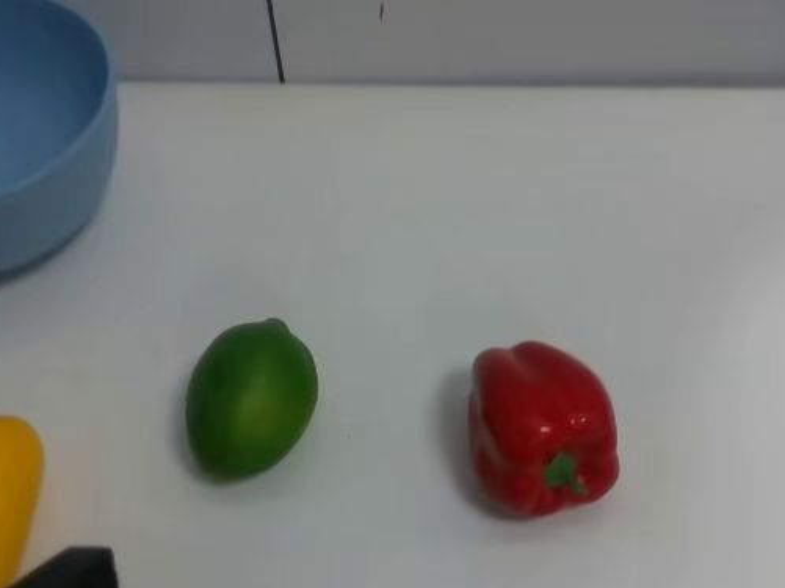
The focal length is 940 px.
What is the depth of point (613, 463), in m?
0.461
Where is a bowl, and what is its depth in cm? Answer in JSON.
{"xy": [38, 71], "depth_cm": 57.3}
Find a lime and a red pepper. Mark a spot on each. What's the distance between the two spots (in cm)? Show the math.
Lime: pixel (254, 383), depth ≈ 45.7 cm
Red pepper: pixel (544, 438), depth ≈ 43.9 cm
Difference across the image ≈ 14.1 cm
Depth difference = 45.7 - 43.9 = 1.8 cm
Total distance = sqrt(difference across the image^2 + depth difference^2) = sqrt(14.1^2 + 1.8^2) = 14.2 cm
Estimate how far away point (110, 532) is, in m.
0.473
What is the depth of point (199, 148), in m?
0.612
